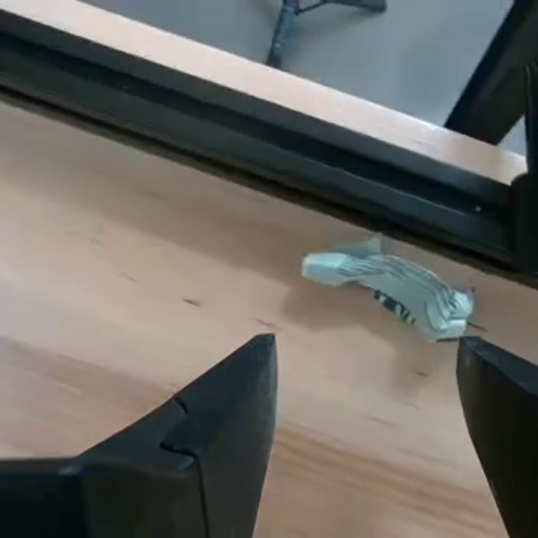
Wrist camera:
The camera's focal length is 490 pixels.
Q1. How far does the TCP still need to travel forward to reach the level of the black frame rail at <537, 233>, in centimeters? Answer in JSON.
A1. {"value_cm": 2.0}

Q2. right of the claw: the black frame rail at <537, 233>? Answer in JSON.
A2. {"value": true}

